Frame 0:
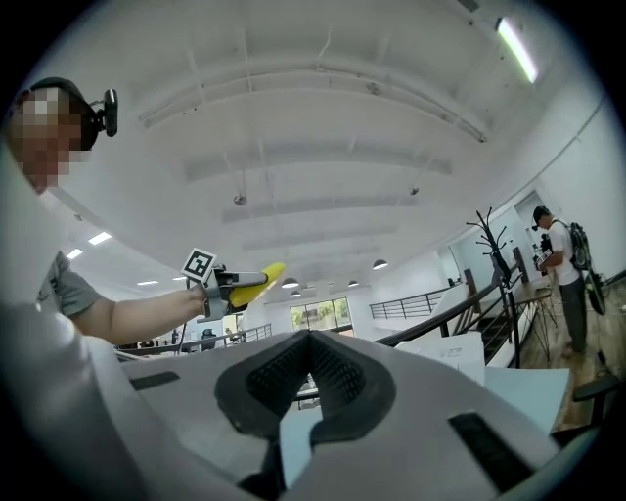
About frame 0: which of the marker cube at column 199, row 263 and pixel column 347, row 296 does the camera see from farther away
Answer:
Pixel column 347, row 296 is the farther one.
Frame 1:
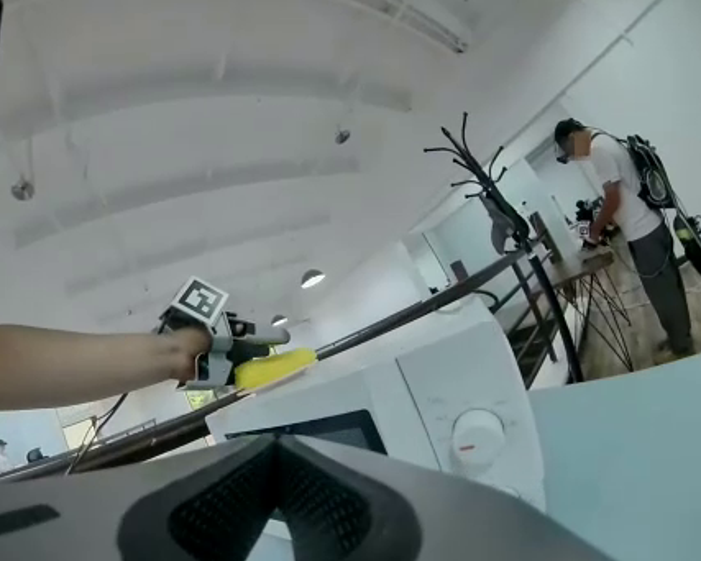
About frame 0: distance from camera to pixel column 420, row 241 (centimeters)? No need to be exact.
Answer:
That's 423 cm.
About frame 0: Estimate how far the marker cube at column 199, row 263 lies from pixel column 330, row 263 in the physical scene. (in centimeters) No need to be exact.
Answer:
I'd say 599 cm.
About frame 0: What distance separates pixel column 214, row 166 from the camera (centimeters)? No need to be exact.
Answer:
I'd say 192 cm.
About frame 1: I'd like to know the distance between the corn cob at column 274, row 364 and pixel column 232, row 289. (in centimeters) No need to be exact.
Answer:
It comes to 571 cm.
